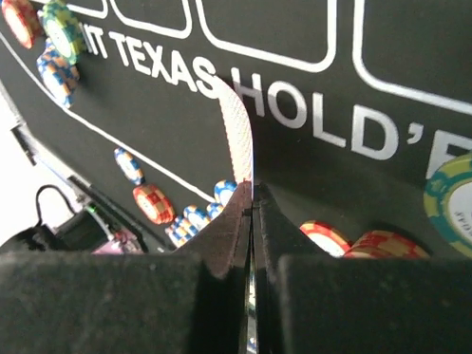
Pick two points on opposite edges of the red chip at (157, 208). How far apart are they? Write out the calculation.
Real size: about 4.3 cm
Edge pixels: (138, 186), (169, 221)
Size in the image = sqrt((169 - 138)^2 + (221 - 186)^2) = 47 px
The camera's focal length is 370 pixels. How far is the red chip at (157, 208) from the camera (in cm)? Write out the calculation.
Distance from the camera = focal length * real size / size in the image = 370 * 4.3 / 47 = 33.9 cm
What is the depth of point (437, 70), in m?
0.111
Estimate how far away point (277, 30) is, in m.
0.145
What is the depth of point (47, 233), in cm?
50.4
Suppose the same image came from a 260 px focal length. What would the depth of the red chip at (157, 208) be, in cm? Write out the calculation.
Distance from the camera = focal length * real size / size in the image = 260 * 4.3 / 47 = 23.8 cm
